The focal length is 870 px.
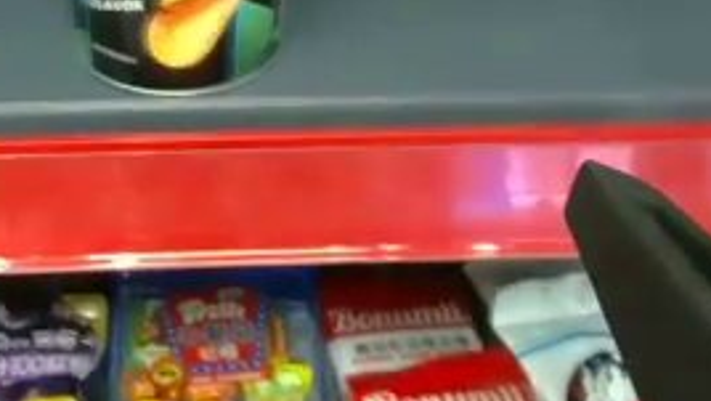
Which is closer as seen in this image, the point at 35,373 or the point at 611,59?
the point at 611,59

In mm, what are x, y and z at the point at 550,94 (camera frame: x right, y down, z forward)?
(51, -29, 258)

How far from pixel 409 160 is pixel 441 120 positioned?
1.6 cm

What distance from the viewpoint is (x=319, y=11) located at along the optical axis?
282 millimetres

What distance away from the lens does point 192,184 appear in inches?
9.02

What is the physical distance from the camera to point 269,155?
0.232 meters

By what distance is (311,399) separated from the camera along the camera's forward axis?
0.608 meters

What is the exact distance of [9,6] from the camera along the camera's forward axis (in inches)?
10.13

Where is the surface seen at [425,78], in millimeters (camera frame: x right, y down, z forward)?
(18, -35, 258)

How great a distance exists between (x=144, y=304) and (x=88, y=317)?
0.043m

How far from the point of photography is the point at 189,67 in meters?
0.232

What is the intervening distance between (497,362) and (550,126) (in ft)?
1.379

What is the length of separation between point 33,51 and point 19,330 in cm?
41.9

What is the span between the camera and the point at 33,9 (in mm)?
257

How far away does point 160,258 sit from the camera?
0.233 metres

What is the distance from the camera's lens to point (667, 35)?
0.297 metres

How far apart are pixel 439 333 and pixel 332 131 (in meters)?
0.444

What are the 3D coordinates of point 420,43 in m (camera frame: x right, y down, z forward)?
(0.017, -0.047, 0.274)
